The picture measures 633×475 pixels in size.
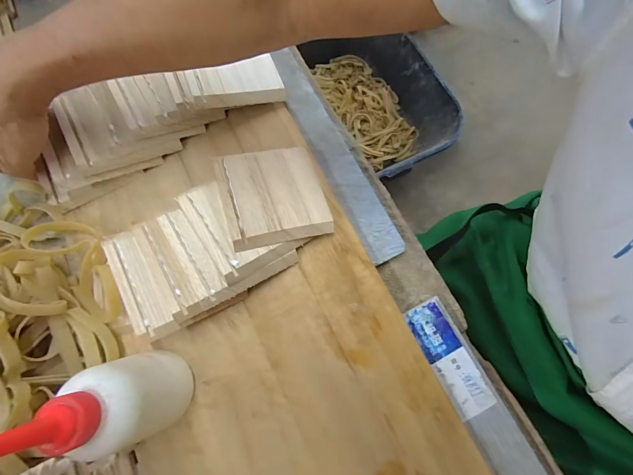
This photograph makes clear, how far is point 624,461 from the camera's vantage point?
1.016ft

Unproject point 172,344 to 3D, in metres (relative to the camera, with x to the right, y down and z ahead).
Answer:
(-0.129, 0.096, 0.292)

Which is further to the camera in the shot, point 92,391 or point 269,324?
point 269,324

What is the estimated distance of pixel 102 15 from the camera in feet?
0.67

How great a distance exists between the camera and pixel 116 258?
281mm

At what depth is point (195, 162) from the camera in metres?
0.34

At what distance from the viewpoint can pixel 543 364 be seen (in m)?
0.31

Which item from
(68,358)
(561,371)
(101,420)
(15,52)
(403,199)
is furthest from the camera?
(403,199)

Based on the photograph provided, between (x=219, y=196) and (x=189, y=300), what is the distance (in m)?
0.09

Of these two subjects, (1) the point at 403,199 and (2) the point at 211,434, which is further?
(1) the point at 403,199

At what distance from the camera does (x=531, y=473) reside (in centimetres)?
27.6

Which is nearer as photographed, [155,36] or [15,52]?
[155,36]

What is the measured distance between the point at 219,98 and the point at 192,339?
0.759ft

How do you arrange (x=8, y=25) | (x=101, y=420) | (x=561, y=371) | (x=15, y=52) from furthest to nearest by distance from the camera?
(x=8, y=25) > (x=561, y=371) > (x=15, y=52) > (x=101, y=420)

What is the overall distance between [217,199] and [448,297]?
23.8cm

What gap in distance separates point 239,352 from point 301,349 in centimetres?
5.5

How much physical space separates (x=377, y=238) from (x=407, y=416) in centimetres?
16.0

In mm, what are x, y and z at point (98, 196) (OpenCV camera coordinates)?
(-222, -42, 333)

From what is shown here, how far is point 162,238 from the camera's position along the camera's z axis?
11.24 inches

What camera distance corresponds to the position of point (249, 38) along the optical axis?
0.694ft

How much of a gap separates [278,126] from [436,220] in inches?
32.11

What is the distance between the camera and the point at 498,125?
108.9cm

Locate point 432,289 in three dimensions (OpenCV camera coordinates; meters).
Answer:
(0.114, 0.052, 0.323)
